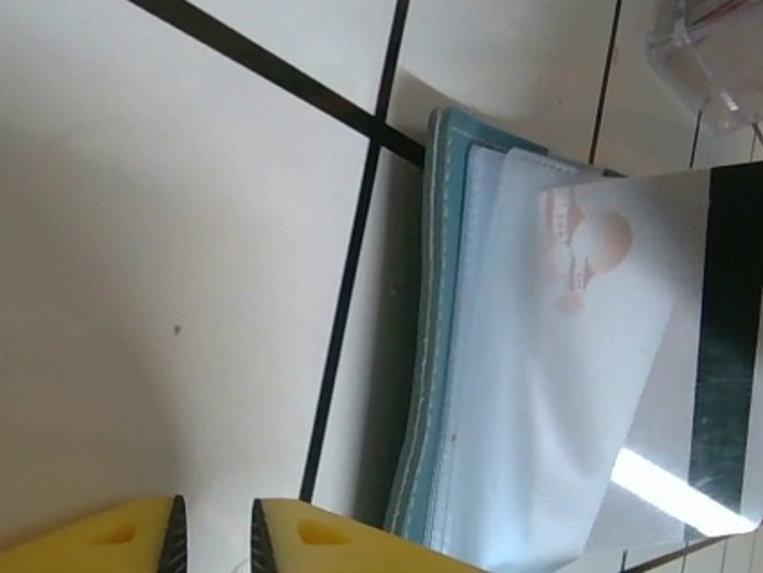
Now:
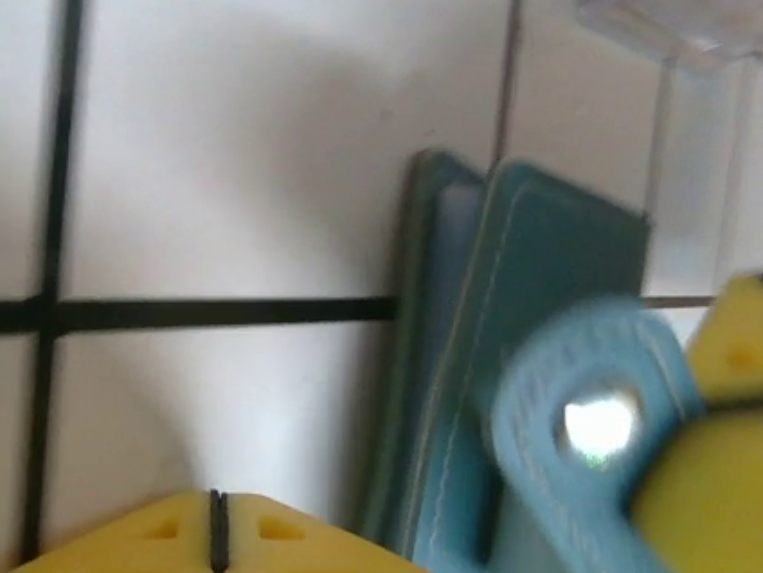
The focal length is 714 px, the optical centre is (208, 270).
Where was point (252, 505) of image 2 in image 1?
on the gripper
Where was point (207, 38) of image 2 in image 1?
out of view
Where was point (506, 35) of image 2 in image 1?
[607, 53]
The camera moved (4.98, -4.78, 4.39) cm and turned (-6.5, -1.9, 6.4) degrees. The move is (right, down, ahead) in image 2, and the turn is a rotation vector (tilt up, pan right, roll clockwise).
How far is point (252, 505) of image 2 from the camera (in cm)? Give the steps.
Same point in image 1: it moves with the camera, so can't triangulate
Estimated depth ≈ 8.6 cm
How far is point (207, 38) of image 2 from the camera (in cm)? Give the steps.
Same point in image 1: out of view, so can't triangulate
Estimated depth ≈ 8.8 cm
